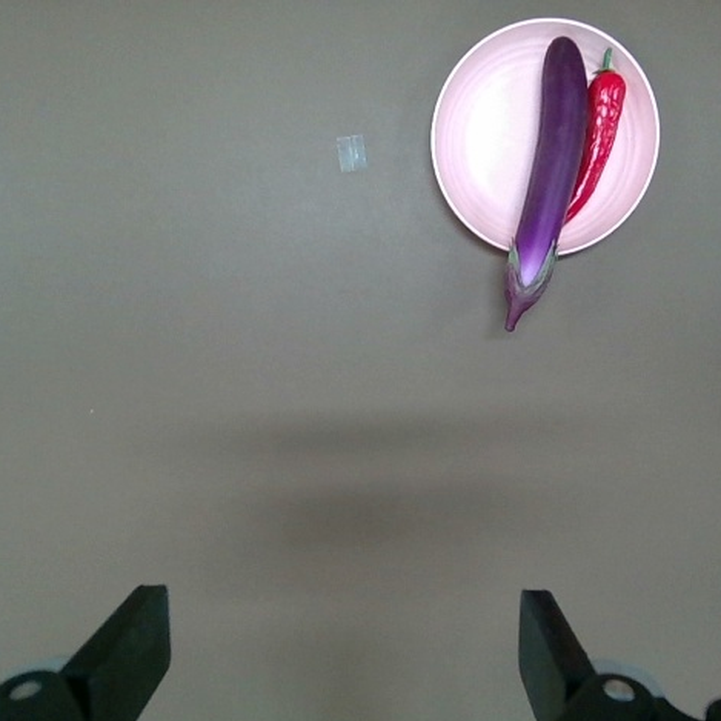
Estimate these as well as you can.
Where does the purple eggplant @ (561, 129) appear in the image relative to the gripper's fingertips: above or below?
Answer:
Above
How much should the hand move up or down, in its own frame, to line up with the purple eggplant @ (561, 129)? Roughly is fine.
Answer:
9 inches up
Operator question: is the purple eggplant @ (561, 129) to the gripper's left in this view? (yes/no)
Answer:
No
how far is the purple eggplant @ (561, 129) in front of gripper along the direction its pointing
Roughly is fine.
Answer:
14 inches
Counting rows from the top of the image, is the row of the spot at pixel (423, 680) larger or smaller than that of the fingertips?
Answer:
Larger
